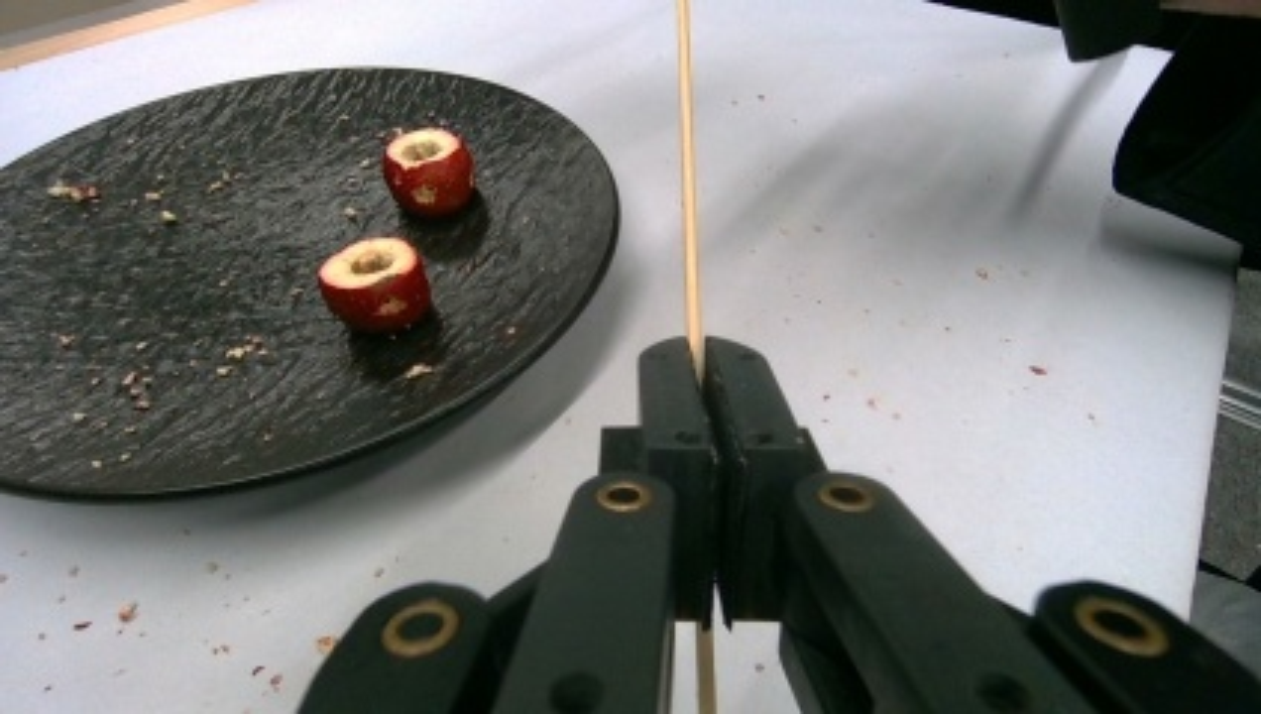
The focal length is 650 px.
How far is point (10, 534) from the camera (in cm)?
15.2
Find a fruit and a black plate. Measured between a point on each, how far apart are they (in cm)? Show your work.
Fruit: pixel (373, 284), depth ≈ 17.2 cm
Black plate: pixel (191, 382), depth ≈ 16.9 cm
Offset across the image ≈ 5.4 cm
Depth offset = 17.2 - 16.9 = 0.3 cm
Straight-line distance = sqrt(offset across the image^2 + depth offset^2) = sqrt(5.4^2 + 0.3^2) = 5.4 cm
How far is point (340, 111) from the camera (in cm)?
26.2
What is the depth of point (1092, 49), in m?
0.22
